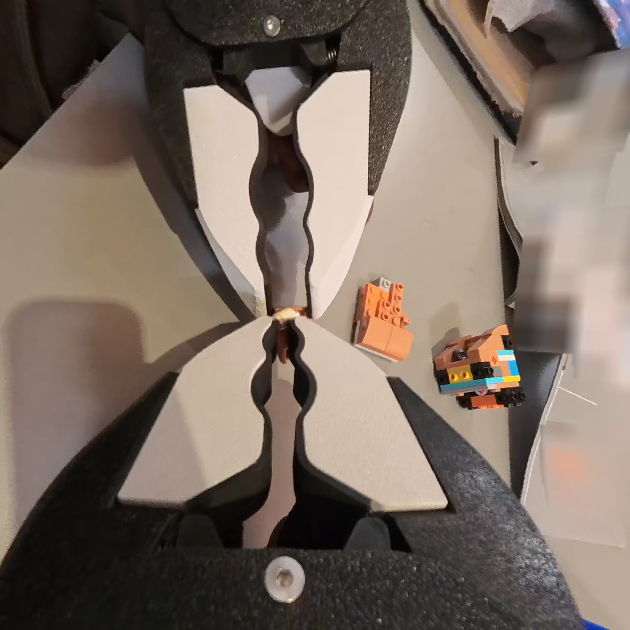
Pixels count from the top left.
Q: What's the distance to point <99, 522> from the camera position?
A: ~5.4 cm.
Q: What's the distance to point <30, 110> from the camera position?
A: ~16.1 cm.
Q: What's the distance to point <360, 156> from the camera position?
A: ~13.4 cm.
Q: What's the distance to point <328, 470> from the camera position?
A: ~6.8 cm.
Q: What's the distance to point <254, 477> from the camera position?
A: ~6.7 cm.
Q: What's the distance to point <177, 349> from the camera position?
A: ~15.2 cm.
